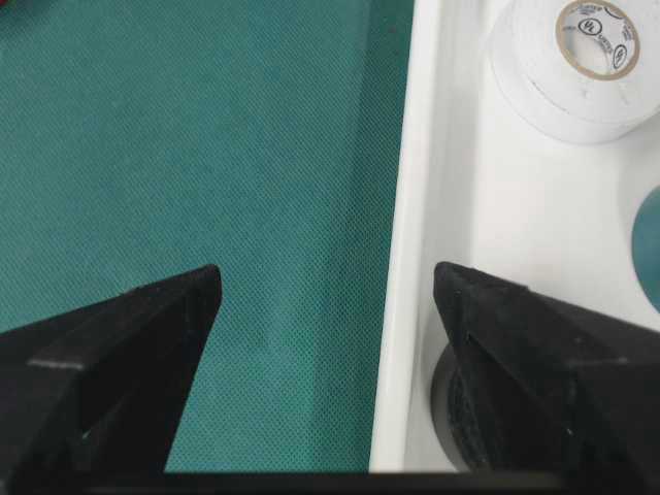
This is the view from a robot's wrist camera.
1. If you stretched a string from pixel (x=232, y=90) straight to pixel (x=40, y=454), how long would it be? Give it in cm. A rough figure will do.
20
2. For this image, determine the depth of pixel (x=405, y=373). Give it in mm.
207
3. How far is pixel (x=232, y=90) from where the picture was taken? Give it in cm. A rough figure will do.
26
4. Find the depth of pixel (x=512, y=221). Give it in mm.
269
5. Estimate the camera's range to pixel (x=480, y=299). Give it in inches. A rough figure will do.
5
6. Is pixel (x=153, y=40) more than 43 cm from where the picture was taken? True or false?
false
